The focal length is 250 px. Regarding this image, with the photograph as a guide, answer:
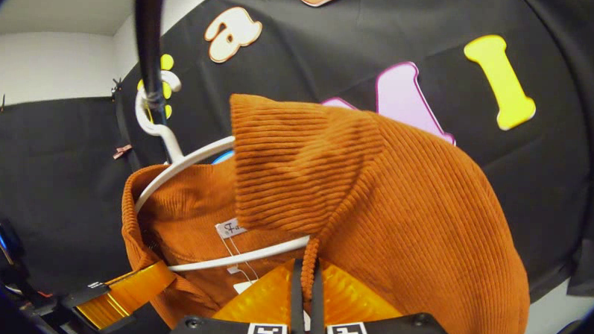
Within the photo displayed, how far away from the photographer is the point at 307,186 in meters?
0.12

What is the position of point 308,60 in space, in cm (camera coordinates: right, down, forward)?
(3.3, -34.9, 62.7)

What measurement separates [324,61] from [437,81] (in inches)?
12.62

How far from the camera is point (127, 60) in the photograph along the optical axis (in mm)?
1156

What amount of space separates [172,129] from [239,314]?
3.074ft

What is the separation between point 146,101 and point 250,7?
2.500 ft

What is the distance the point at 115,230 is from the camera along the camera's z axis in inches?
37.25

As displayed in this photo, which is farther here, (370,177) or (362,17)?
(362,17)

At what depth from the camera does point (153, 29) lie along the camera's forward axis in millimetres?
93

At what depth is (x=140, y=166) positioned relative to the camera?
0.95 metres

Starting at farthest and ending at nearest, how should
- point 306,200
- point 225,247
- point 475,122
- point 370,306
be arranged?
point 475,122 → point 225,247 → point 306,200 → point 370,306

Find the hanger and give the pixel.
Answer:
(177, 156)

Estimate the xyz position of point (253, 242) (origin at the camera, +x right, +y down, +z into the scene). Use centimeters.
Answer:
(-3.4, 6.6, 17.3)

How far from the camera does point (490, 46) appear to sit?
415 millimetres

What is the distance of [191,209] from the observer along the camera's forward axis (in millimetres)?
190

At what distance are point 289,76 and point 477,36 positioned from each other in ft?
1.93

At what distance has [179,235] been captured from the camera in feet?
0.62

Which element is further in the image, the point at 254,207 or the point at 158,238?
the point at 158,238
